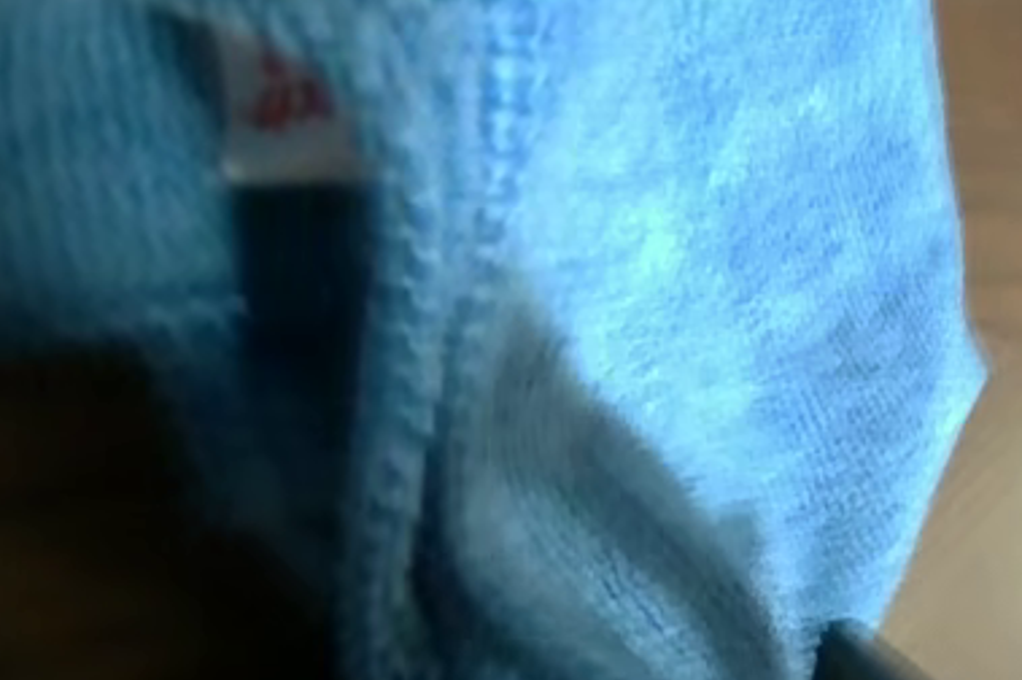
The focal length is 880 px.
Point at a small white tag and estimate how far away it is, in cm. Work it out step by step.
Location: (287, 133)
Edges: (285, 58), (294, 185)
Apparent size = sqrt((294 - 285)^2 + (185 - 58)^2) = 127 px
Real size ≈ 1.0 cm
Depth = focal length * real size / apparent size = 880 * 1.0 / 127 = 6.9 cm
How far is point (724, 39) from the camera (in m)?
0.129
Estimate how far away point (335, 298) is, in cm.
7.7
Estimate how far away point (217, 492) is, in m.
0.086
